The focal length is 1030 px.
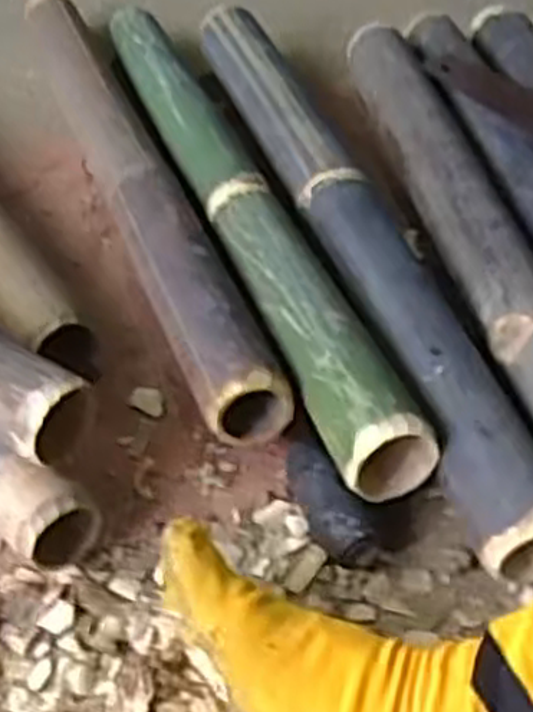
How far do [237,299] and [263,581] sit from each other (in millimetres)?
195

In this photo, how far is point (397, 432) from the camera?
0.594m

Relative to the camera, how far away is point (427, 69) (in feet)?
2.990

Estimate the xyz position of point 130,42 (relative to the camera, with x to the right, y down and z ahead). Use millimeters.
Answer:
(-134, -307, 1005)

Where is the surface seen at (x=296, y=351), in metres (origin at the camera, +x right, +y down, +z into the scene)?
(0.019, -0.003, 0.662)

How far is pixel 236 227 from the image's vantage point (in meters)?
0.763

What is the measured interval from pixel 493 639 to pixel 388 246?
0.317 m

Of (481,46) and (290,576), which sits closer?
(290,576)

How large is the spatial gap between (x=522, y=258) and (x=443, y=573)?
22.4 cm

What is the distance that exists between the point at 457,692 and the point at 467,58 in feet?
1.964

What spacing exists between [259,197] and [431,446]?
267mm

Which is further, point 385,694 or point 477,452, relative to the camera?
point 477,452

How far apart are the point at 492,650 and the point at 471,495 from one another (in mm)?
122

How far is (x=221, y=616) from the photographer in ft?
1.666

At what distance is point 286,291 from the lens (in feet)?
2.270

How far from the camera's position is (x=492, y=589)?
0.599m

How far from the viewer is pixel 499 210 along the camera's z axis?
2.473 ft

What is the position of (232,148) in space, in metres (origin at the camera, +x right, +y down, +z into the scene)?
(-0.029, -0.168, 0.838)

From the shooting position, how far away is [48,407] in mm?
569

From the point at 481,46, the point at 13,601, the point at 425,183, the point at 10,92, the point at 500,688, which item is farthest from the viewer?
the point at 10,92

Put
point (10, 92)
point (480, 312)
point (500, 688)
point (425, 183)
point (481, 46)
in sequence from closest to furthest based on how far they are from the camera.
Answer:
point (500, 688) < point (480, 312) < point (425, 183) < point (481, 46) < point (10, 92)

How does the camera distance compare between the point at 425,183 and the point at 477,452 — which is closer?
the point at 477,452

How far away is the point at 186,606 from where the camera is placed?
0.526 metres
